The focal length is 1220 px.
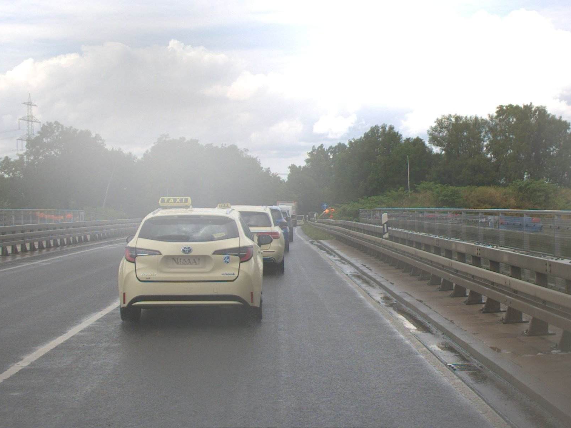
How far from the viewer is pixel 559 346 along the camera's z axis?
11891 mm

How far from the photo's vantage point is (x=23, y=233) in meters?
33.6

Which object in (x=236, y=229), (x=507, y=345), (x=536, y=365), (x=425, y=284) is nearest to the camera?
(x=536, y=365)

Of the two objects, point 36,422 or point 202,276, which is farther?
point 202,276

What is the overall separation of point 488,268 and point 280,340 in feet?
14.1

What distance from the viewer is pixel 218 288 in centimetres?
1416

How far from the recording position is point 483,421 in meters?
8.29

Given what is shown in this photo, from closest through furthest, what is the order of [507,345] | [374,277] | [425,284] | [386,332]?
[507,345] → [386,332] → [425,284] → [374,277]

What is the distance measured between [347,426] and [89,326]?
7.13 m

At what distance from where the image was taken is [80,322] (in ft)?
50.1

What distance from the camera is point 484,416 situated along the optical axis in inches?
345

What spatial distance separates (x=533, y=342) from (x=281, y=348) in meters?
2.58

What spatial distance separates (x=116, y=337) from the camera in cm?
1357

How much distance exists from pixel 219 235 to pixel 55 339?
2.34 meters

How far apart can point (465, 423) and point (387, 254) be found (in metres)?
22.9

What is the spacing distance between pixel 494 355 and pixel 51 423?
4.83 m

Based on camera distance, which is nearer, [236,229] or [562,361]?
[562,361]

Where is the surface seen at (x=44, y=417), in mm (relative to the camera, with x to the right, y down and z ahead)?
(-1681, 1413, 8549)

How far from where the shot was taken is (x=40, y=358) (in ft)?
38.6

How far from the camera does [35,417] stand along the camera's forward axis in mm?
8536

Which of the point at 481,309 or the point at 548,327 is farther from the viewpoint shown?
the point at 481,309

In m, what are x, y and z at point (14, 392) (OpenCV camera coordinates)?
(-2.14, 1.40, 9.67)

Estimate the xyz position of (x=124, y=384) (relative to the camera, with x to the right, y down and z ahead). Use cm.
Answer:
(-132, 139, 1006)
